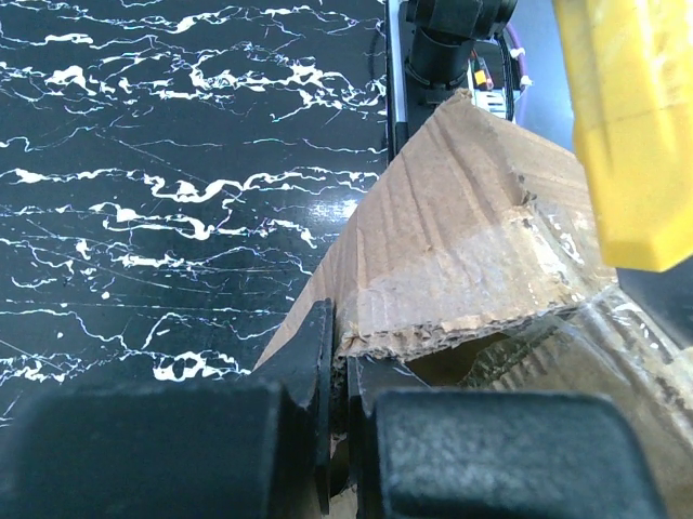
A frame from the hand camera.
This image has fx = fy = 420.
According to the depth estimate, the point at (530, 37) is 49.8 cm from the camera.
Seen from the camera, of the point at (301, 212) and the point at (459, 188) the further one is the point at (301, 212).
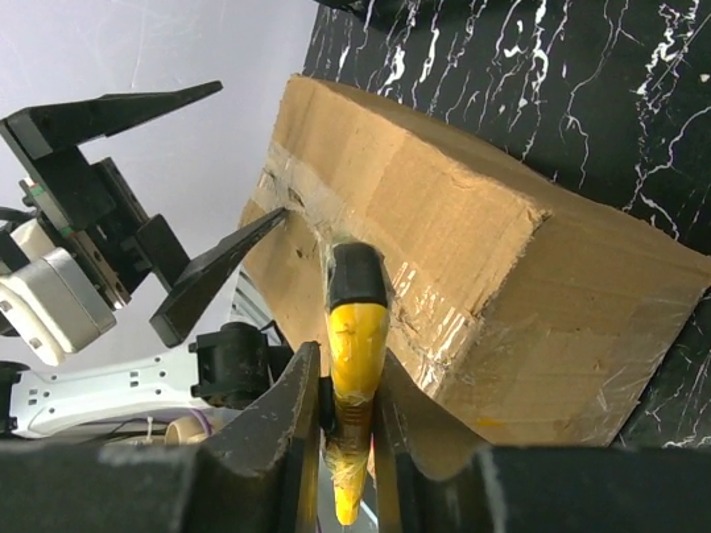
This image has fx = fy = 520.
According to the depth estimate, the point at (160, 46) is 71.3 cm from the camera.
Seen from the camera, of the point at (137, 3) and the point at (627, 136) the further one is the point at (137, 3).
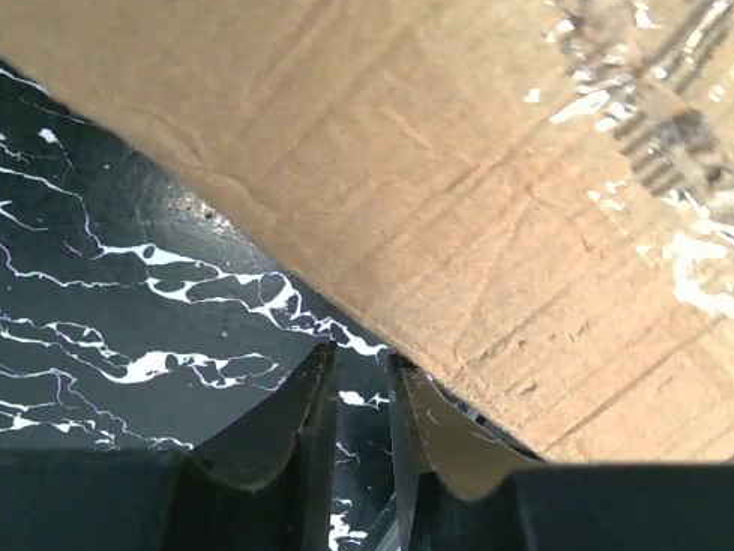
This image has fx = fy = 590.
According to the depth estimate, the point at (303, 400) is 10.2 cm from the camera.
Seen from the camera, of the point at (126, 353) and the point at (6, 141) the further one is the point at (126, 353).
